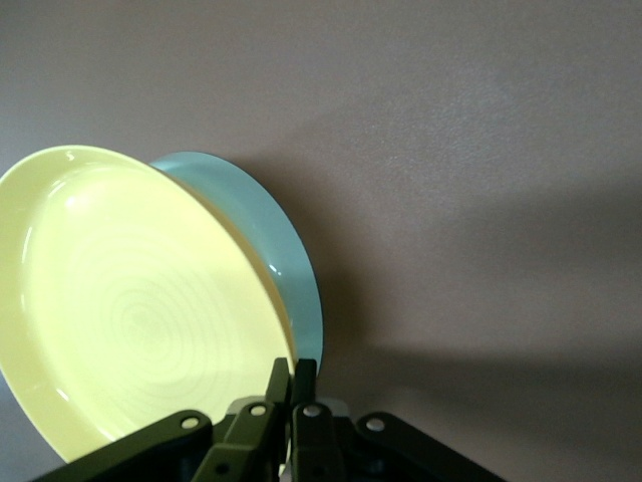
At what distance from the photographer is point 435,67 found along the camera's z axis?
0.150m

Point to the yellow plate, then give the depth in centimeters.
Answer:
[129,310], 19.6 centimeters

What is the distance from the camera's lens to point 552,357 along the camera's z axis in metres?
0.143

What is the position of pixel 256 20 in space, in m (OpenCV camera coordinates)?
(-0.033, -0.107, 0.187)

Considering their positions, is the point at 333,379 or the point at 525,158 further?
the point at 333,379

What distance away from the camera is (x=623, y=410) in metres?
0.135

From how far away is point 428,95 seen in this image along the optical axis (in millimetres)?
152

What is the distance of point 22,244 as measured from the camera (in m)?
0.203

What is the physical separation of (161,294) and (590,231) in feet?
0.588

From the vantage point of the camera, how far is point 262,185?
0.199 m

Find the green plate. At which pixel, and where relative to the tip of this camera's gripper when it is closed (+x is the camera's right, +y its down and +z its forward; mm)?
(276, 241), offset (-12, -60, 27)

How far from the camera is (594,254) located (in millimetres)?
132

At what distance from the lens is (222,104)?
204 mm

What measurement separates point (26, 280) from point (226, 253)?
0.134 metres

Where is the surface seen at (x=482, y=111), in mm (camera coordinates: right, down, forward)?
(59, -49, 144)

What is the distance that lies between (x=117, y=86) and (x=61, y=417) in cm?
19.9

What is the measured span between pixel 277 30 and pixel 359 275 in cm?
12.1

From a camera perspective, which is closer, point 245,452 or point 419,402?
point 245,452

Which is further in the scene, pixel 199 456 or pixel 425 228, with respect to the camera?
pixel 425 228
